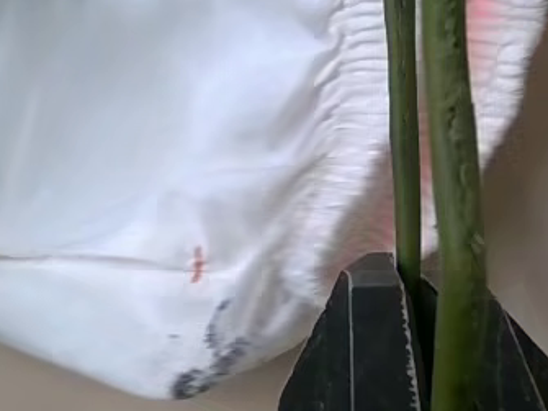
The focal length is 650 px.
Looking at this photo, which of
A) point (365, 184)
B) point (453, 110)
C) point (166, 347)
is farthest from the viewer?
point (166, 347)

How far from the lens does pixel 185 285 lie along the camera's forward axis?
7.14 inches

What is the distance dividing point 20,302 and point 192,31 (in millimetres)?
113

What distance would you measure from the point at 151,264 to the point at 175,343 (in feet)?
0.113

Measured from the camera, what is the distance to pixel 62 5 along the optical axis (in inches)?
10.45

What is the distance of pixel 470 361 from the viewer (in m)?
0.059

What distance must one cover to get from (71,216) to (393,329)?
0.191 meters

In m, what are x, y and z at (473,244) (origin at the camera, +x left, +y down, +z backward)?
(-0.018, 0.004, -0.058)

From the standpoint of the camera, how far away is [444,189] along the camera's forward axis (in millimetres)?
57

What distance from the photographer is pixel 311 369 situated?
0.066m

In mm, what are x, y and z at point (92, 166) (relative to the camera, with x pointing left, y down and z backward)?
(63, -14, -239)

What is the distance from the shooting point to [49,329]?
0.723ft

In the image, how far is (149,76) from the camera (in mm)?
225

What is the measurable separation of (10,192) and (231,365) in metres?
0.163

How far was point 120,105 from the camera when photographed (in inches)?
9.24

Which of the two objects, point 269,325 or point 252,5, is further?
point 252,5

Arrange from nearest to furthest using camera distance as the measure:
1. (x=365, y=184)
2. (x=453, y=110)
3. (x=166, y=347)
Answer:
(x=453, y=110) → (x=365, y=184) → (x=166, y=347)

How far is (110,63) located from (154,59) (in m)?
0.026

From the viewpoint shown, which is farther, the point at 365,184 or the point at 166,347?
the point at 166,347

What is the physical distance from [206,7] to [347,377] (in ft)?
0.541

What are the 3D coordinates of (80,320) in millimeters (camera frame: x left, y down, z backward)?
(60, 36, -211)

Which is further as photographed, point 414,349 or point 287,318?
point 287,318

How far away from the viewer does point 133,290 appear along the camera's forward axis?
199 mm
